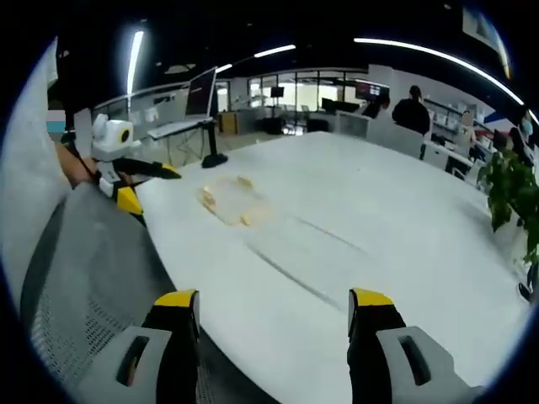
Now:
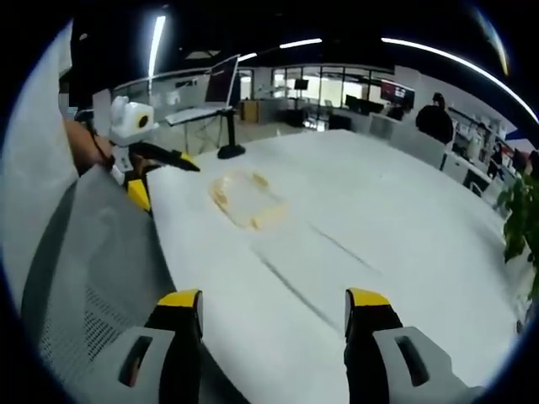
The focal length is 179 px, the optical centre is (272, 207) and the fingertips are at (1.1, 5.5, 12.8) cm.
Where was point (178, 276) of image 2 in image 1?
[176, 274]
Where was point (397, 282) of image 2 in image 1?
[390, 262]
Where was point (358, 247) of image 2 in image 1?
[346, 233]
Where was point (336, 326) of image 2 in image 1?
[338, 306]
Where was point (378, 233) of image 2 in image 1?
[364, 220]
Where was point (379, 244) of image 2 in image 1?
[366, 230]
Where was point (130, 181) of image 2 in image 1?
[119, 189]
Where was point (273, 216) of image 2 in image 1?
[261, 213]
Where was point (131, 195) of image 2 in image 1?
[121, 204]
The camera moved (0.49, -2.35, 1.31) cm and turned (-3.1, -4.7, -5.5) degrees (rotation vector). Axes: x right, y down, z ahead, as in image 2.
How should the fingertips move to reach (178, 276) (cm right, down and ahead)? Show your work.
Match in image 1: (176, 274)
Lens distortion: too large to triangulate
Estimated depth ≈ 21.2 cm
Right of the camera ≈ -13.0 cm
Down from the camera ≈ 9.7 cm
Offset = (right, down, depth) - fingertips = (-13.0, 9.7, 21.2) - (1.1, 5.5, 12.8) = (-14.1, 4.2, 8.4) cm
Is that point where the fingertips would close? no
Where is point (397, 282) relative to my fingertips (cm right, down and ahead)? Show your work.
Match in image 1: (390, 262)
Lens distortion: too large to triangulate
Estimated depth ≈ 20.1 cm
Right of the camera ≈ 18.8 cm
Down from the camera ≈ 11.2 cm
Offset = (right, down, depth) - fingertips = (18.8, 11.2, 20.1) - (1.1, 5.5, 12.8) = (17.7, 5.7, 7.3) cm
Is that point where the fingertips would close? no
